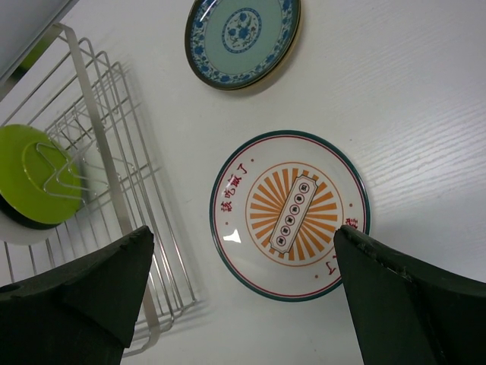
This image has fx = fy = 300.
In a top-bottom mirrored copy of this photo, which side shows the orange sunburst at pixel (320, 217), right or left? right
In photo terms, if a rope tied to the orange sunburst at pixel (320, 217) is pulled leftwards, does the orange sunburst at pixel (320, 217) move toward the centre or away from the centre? toward the centre
